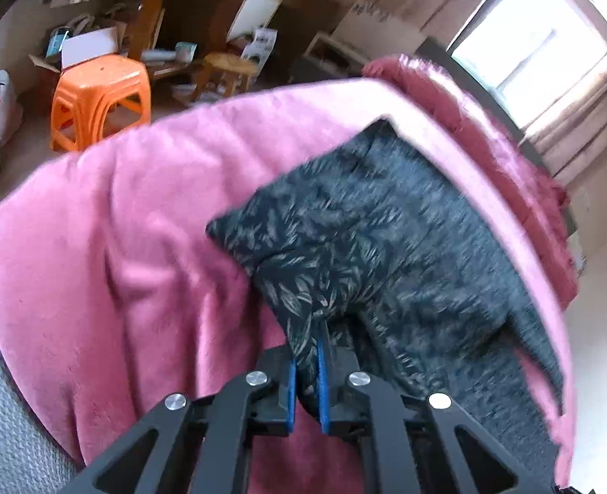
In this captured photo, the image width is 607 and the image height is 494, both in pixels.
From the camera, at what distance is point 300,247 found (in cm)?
13.0

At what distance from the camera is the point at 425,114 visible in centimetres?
77.8

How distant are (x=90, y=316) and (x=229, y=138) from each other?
0.528ft

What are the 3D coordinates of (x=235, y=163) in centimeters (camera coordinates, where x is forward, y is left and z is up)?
(17.2, 4.7, 5.9)

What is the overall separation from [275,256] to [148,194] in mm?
80

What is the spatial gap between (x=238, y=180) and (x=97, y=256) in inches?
3.99

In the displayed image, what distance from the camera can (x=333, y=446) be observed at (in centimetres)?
10.6

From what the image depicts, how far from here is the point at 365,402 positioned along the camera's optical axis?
0.064 m

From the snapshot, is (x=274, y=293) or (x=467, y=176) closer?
(x=274, y=293)

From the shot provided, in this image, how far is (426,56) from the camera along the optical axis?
3.921ft

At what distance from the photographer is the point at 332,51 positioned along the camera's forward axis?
1.265 meters

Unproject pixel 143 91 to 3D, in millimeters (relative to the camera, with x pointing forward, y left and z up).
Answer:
(512, 428, 428)

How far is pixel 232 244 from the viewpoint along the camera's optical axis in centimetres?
12.5

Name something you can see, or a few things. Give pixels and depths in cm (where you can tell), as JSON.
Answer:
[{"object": "orange plastic stool", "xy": [100, 99]}, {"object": "rumpled red quilt", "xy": [527, 184]}, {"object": "pink blanket", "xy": [133, 234], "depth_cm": 10.8}, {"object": "pants", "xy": [370, 234]}, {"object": "wooden stool", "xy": [227, 72], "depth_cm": 80.3}]

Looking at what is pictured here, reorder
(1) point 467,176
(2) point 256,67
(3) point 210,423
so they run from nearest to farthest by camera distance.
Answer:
(3) point 210,423, (1) point 467,176, (2) point 256,67

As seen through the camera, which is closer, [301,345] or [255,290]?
[301,345]

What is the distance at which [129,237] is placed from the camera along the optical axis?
0.107 metres

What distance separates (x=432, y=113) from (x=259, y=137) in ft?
3.059
